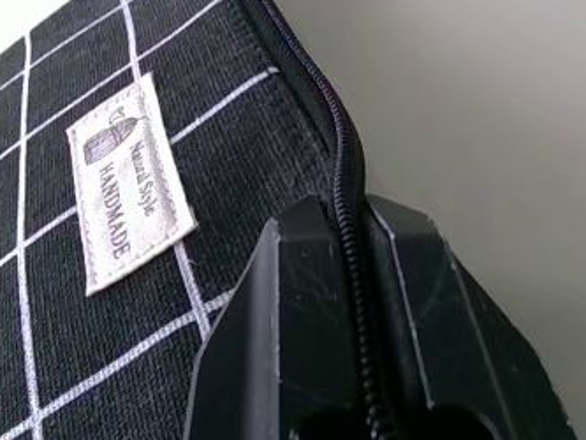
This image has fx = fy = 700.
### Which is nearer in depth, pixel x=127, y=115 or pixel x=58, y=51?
Pixel x=127, y=115.

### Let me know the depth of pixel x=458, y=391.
0.063 m.

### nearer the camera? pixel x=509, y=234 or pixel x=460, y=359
Pixel x=460, y=359.

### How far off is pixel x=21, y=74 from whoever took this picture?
0.195 m.

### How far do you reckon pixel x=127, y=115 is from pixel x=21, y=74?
0.062 m.

